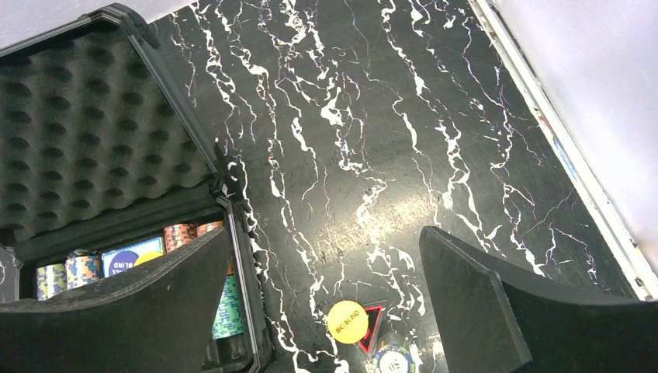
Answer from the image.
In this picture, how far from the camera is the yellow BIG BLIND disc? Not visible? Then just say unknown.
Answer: 15.5 inches
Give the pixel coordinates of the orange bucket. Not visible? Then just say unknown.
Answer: unknown
